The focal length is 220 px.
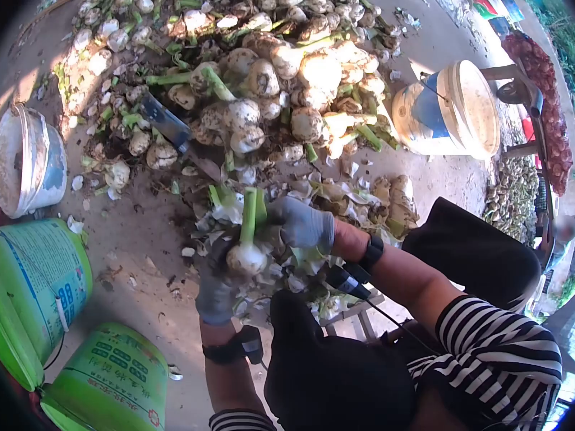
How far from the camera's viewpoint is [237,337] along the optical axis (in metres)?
0.309

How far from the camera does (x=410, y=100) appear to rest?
465 millimetres

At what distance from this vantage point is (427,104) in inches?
15.98

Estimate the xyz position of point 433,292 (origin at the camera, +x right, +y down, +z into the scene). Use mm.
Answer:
(208, 114, 252)

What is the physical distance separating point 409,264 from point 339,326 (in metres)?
0.416

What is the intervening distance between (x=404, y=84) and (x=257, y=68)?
1.847 feet

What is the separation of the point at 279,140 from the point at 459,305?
0.351 metres

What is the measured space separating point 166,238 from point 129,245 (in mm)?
104

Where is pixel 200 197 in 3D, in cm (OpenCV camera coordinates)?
(-19.1, -3.7, 45.6)

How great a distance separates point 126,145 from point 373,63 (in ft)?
2.061

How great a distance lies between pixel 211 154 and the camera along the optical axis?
440mm

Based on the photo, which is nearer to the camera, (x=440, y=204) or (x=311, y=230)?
(x=311, y=230)

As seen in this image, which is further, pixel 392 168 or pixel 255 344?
pixel 392 168

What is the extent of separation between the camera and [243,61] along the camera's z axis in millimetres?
284

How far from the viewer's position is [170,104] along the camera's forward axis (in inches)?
13.69

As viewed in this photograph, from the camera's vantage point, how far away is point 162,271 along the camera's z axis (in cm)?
44.3

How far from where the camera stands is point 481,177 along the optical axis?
0.762m

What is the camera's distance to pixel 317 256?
0.436 meters

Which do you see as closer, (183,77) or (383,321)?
(183,77)

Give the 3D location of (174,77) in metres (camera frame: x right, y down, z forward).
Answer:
(-0.209, -0.247, 0.304)

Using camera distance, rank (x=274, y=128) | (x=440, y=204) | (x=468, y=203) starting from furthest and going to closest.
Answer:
(x=468, y=203) → (x=440, y=204) → (x=274, y=128)

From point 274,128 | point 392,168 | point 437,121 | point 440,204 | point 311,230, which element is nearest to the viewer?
point 311,230

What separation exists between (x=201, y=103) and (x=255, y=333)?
410 mm
